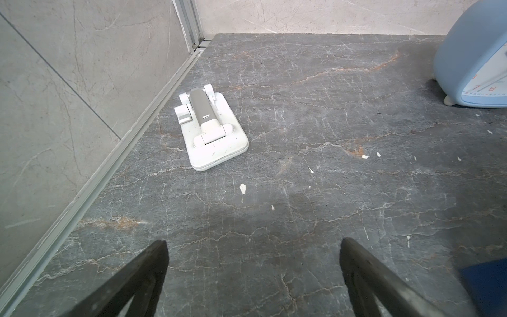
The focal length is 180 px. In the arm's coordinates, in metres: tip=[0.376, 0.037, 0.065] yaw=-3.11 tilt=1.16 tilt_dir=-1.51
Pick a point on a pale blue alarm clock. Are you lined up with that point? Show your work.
Pale blue alarm clock: pixel (460, 55)
Going straight down, the gripper lands at: (258, 269)
Error right in the image ≈ 0.219 m
Error up in the image ≈ 0.166 m
Image right, in the arm's axes = (cos(yaw), sin(yaw)) = (cos(-3.11), sin(-3.11)) = (-1.000, -0.032)
Image up, in the arm's axes = (-sin(yaw), cos(yaw)) = (0.032, -1.000)
Move = error right · image right + error up · image up = 0.219 · (-1.000, -0.032) + 0.166 · (0.032, -1.000) = (-0.214, -0.173) m
New position = tip + move = (0.376, 0.037) + (-0.214, -0.173) = (0.162, -0.136) m
Distance to move = √((-0.214)² + (-0.173)²) = 0.275 m
Lined up (within 0.02 m)? 0.275 ≥ 0.02, so no
